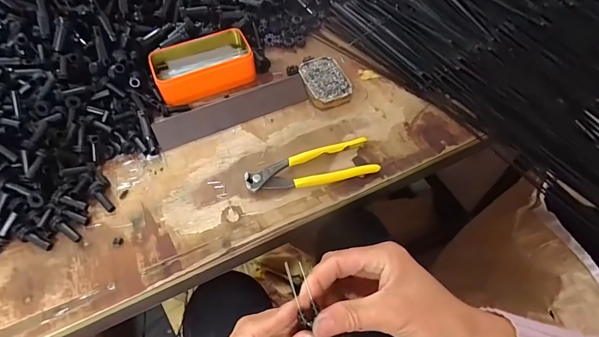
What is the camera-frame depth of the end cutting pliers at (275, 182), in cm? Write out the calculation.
Edge pixels: (253, 192), (374, 164)
Physical span across the line of sight ≈ 15.9 cm
Span in pixels = √((374 - 253)² + (192 - 164)²) = 124 px
Focal length ≈ 350 px
Distance = focal length · physical span / span in pixels = 350 · 15.9 / 124 = 44.9 cm
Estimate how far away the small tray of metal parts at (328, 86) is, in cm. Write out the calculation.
Edge pixels: (316, 58), (335, 106)
Physical span across the line of sight ≈ 7.8 cm
Span in pixels = √((335 - 316)² + (106 - 58)²) = 52 px
Distance = focal length · physical span / span in pixels = 350 · 7.8 / 52 = 52.5 cm
